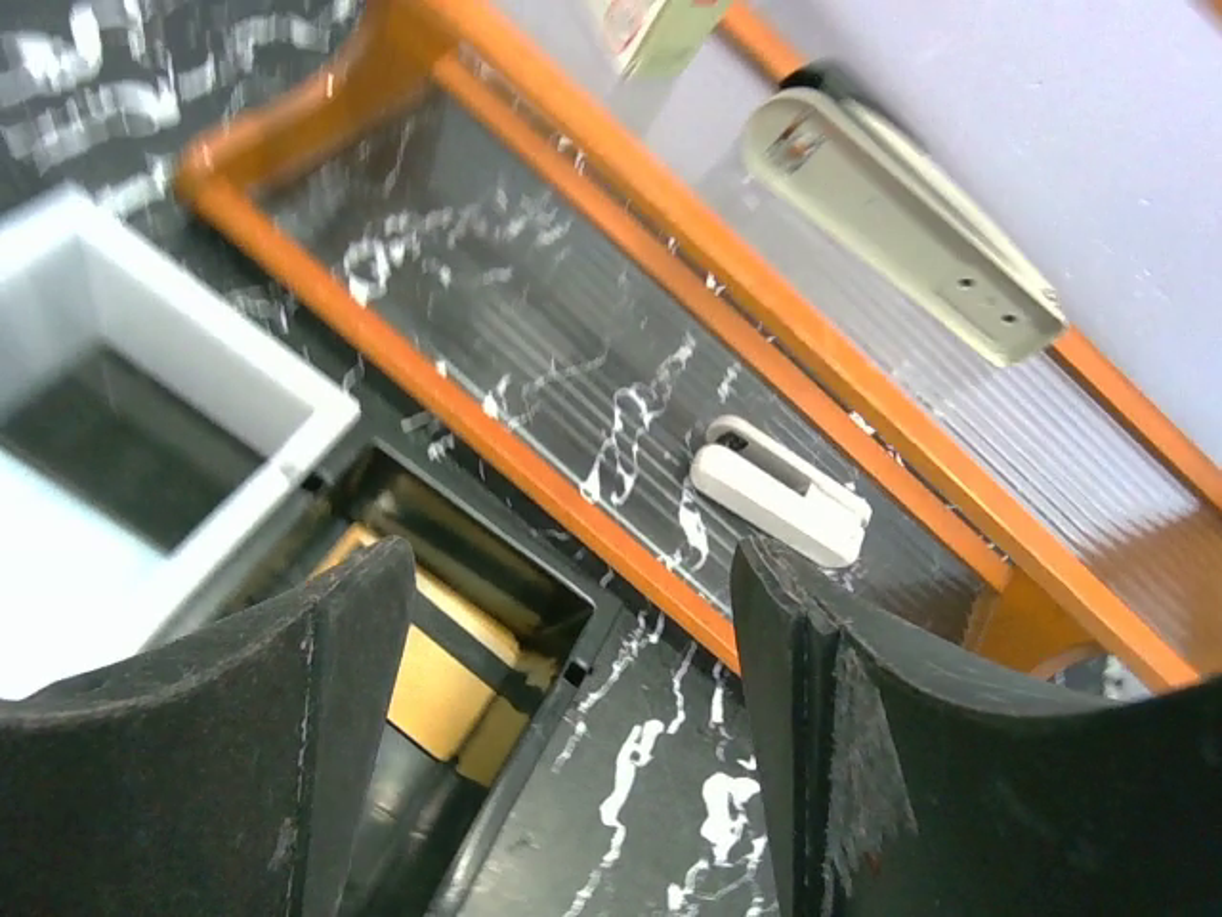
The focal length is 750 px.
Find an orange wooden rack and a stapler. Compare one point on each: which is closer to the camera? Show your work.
Orange wooden rack: pixel (1032, 621), depth ≈ 42.8 cm
Stapler: pixel (898, 220), depth ≈ 30.1 cm
Compare the depths: 30.1 < 42.8
Closer: stapler
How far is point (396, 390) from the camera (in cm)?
36.2
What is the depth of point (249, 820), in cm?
8.0
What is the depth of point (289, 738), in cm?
9.0
